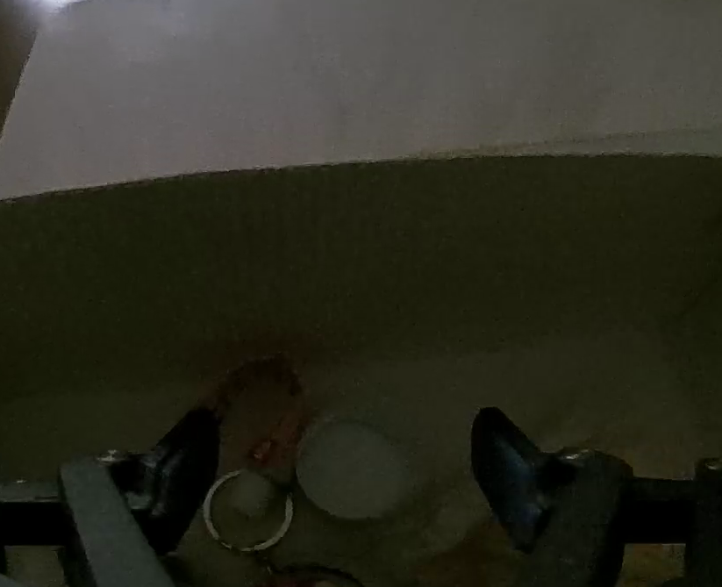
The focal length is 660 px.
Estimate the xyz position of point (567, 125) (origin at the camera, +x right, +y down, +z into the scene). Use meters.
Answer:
(0.111, -0.089, 0.333)

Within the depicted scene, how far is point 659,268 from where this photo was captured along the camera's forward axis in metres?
0.220

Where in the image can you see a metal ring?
(248,511)

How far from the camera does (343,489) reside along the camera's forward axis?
0.213 m

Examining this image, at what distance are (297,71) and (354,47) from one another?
0.127 ft

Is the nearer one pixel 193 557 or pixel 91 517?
pixel 91 517

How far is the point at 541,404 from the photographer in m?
0.242

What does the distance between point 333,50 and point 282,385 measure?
0.672ft

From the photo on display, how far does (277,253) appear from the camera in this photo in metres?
0.179

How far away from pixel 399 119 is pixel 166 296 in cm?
17.8

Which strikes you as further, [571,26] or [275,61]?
[571,26]

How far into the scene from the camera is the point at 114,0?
359 mm

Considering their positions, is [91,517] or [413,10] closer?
[91,517]

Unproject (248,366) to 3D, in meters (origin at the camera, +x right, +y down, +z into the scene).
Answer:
(-0.039, 0.025, 0.226)

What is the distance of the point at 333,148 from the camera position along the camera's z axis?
0.307 m

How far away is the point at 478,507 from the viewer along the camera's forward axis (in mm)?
218

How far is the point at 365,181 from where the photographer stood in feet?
0.529

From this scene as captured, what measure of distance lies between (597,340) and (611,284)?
4.0cm
